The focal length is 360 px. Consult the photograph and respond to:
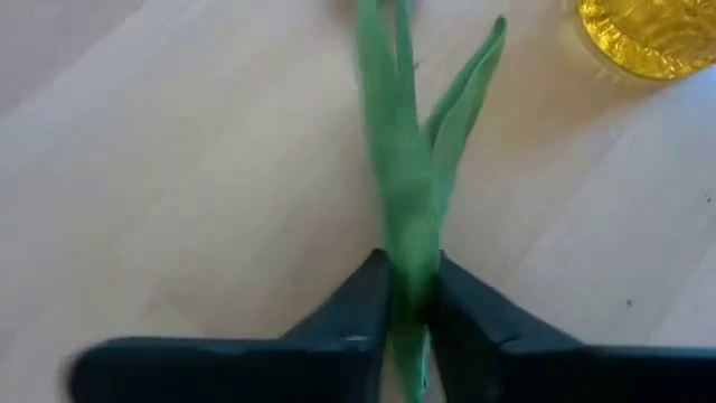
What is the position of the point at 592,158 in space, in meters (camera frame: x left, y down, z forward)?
(-0.067, -0.014, 0.105)

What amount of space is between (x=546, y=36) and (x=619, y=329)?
0.287 feet

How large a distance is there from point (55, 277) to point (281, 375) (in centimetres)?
8.8

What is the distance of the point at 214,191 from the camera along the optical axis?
0.308ft

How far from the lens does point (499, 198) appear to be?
0.332 ft

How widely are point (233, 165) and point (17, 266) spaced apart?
0.191 feet

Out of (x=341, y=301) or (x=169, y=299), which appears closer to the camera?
(x=341, y=301)

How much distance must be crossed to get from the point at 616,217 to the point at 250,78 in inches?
4.36

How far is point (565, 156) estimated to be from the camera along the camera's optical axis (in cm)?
10.4

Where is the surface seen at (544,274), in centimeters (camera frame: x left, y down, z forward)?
(-5.1, 2.0, 10.1)

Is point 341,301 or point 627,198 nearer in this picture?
point 341,301

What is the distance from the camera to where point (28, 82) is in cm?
9.1

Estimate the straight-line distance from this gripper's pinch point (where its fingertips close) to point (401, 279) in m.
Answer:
0.01

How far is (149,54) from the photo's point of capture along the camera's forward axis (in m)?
0.09

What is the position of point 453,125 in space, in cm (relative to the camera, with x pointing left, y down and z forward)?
(-2.6, -2.2, 10.1)

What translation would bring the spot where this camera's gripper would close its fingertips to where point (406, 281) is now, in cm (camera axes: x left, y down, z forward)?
(-0.2, 0.1, -1.4)

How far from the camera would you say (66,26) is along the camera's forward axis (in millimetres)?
92

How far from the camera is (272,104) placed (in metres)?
0.10

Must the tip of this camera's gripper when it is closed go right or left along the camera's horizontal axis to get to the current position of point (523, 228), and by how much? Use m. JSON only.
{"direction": "right", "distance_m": 0.035}

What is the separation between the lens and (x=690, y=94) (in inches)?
4.29

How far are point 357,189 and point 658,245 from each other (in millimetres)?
90

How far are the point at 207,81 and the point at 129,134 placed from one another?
0.02 meters

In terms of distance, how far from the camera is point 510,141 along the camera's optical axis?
0.336 ft

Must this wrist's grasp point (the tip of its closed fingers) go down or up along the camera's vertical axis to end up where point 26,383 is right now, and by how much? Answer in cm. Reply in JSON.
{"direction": "down", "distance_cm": 2.5}
